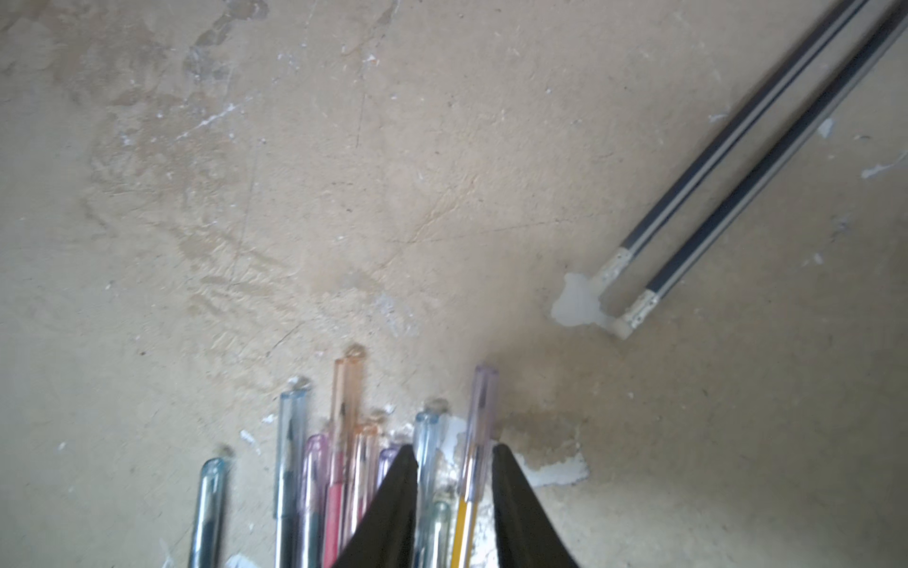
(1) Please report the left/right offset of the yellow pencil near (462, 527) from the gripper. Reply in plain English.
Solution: 0.4cm right, more or less.
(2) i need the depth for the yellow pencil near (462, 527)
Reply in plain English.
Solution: 12.5cm or so.
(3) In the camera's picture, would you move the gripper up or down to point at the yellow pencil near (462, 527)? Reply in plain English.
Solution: Down, in its own frame.
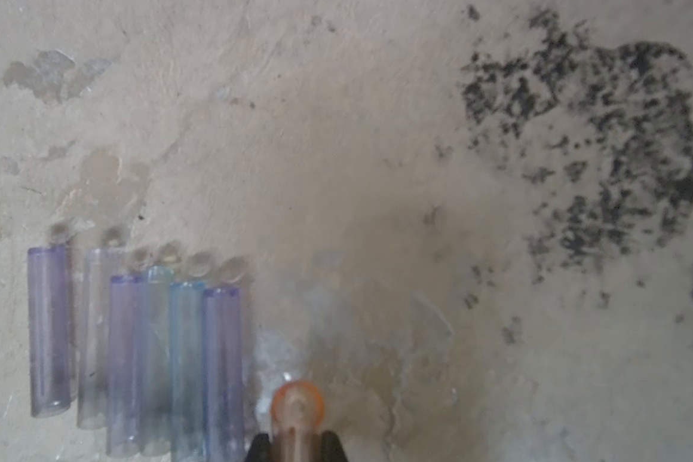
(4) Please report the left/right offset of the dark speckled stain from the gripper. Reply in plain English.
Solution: 6.8cm right, more or less.
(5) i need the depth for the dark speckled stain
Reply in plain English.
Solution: 9.3cm or so.
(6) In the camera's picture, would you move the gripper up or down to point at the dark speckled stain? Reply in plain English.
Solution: Up, in its own frame.
